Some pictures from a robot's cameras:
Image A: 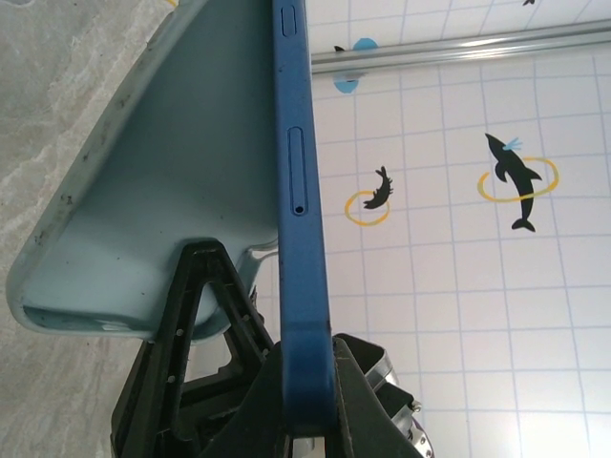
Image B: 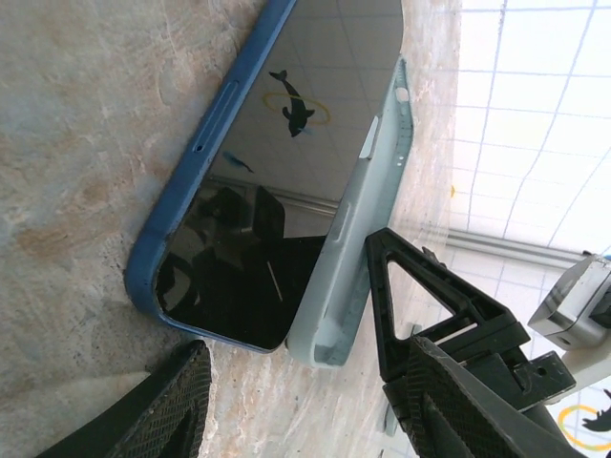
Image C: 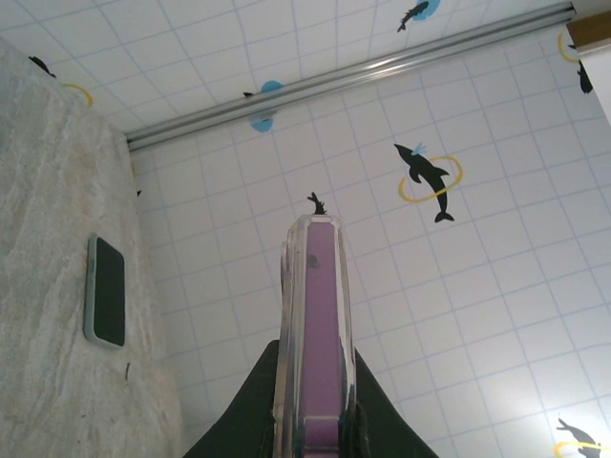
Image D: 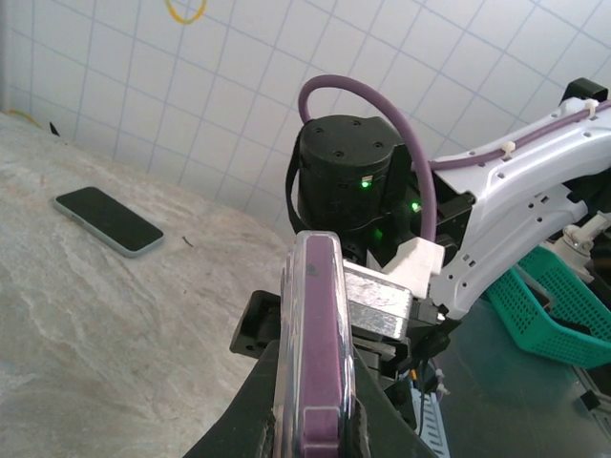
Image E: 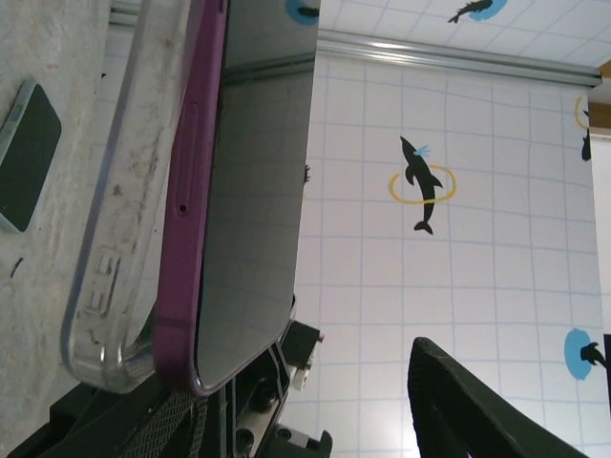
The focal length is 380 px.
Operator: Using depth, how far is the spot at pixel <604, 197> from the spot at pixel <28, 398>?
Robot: It comes to 1540 mm.
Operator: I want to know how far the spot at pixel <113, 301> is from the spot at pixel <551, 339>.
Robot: I get 840 mm.
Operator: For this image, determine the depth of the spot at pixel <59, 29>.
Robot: The depth is 437 mm.
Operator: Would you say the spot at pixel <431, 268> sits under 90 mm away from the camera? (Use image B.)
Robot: no
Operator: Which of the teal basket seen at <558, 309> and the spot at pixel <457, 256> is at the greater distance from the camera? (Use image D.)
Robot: The teal basket seen at <558, 309> lies farther out.
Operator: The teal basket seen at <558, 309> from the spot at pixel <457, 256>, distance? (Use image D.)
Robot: I get 648 mm.
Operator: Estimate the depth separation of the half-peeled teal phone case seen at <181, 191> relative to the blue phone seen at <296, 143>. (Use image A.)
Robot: 39 mm behind.
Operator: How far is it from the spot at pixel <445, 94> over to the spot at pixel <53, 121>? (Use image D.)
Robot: I get 733 mm.
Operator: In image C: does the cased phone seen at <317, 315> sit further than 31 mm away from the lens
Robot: yes
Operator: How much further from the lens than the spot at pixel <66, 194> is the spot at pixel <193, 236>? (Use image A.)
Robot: The spot at pixel <193, 236> is 37 mm farther back.
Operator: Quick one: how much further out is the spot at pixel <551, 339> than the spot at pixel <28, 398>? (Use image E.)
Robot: Roughly 294 mm.
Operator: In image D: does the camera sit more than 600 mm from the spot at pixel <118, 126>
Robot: yes
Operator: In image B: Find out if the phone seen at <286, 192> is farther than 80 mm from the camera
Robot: yes
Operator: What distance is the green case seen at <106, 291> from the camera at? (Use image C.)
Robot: Somewhere near 497 mm.
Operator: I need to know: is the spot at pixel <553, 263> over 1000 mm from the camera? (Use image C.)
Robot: no
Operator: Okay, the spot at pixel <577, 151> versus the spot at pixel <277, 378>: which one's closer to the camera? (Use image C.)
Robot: I'd say the spot at pixel <277, 378>.
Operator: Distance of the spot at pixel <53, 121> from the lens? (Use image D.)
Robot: 711 mm, roughly.
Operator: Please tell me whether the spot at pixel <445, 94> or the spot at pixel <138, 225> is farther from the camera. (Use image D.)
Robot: I think the spot at pixel <445, 94>.
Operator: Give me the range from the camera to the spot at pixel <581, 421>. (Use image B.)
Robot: Estimated at 638 mm.
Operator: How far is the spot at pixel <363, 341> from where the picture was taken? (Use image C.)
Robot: The camera is 708 mm from the spot at pixel <363, 341>.
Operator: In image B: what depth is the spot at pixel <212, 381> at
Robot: Its depth is about 107 mm.
